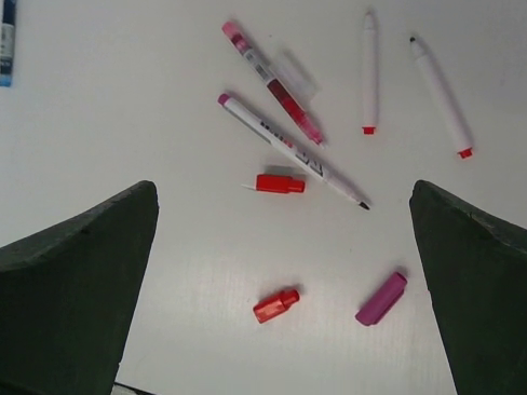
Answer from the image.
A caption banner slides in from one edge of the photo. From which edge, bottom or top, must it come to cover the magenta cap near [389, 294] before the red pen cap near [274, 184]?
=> Bottom
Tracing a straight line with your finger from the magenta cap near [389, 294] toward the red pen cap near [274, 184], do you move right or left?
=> Left
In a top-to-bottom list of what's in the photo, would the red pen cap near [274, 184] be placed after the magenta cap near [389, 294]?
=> No
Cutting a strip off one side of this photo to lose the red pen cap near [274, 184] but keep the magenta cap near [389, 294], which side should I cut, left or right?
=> Left
